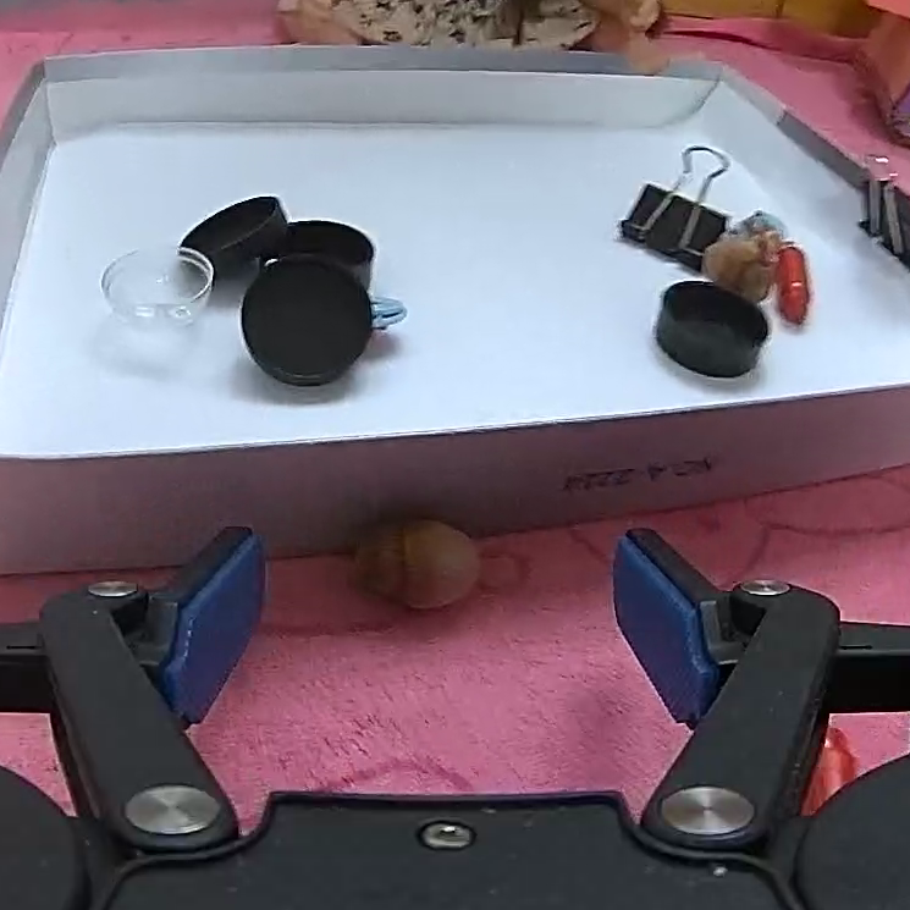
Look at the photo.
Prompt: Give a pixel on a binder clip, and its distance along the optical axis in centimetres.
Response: (673, 225), 31.1 cm

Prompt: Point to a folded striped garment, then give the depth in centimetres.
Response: Not in this picture

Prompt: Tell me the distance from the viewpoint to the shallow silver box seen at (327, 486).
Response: 17.5 cm

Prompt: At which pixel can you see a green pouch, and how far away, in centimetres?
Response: Not found

